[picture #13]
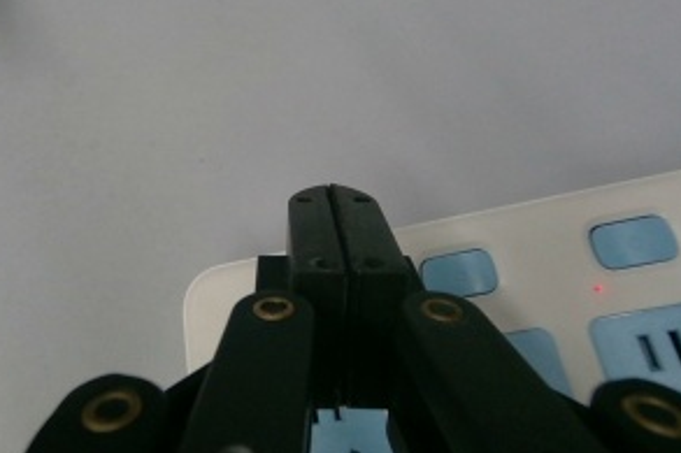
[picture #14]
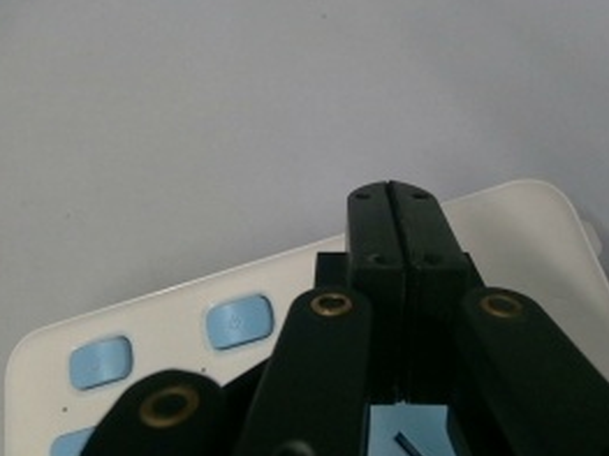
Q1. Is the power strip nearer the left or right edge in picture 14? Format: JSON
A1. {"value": "left"}

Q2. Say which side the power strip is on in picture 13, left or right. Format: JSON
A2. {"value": "right"}

